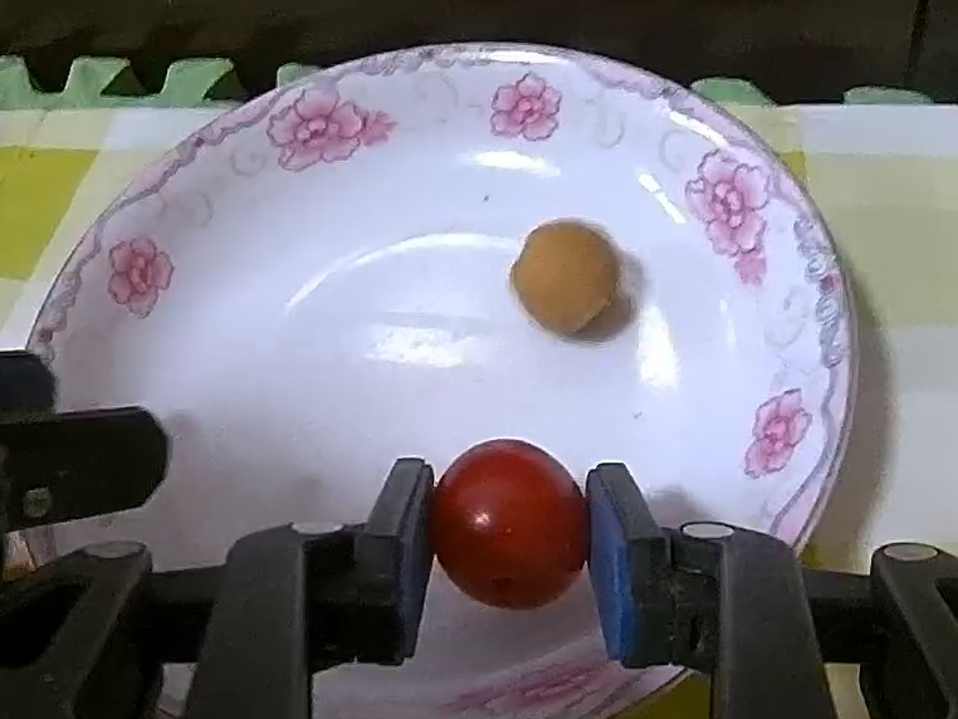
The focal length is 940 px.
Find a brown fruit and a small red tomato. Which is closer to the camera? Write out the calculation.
Brown fruit: at (563, 275), depth ≈ 20.5 cm
Small red tomato: at (508, 526), depth ≈ 13.1 cm
Depths: 13.1 < 20.5
Closer to the camera: small red tomato
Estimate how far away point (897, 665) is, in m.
0.077
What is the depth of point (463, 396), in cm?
21.3
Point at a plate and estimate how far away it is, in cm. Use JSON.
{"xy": [298, 287], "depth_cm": 23.7}
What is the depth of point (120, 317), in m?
0.220
